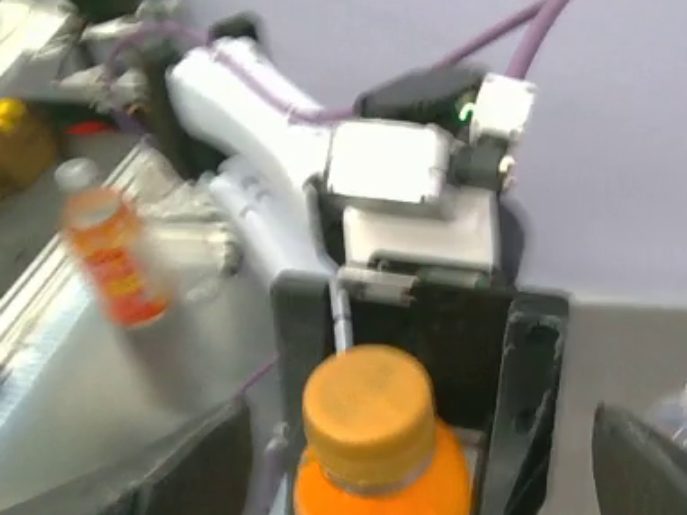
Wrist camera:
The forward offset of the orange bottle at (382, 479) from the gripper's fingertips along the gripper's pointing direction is 2.2 centimeters.
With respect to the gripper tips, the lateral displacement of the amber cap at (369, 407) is 1.7 centimeters left.
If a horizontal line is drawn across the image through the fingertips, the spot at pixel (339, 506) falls below it.
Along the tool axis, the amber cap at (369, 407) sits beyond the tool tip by 3.8 centimeters.
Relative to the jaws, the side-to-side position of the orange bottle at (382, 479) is 1.3 centimeters left.
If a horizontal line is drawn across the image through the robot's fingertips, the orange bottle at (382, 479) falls below it.
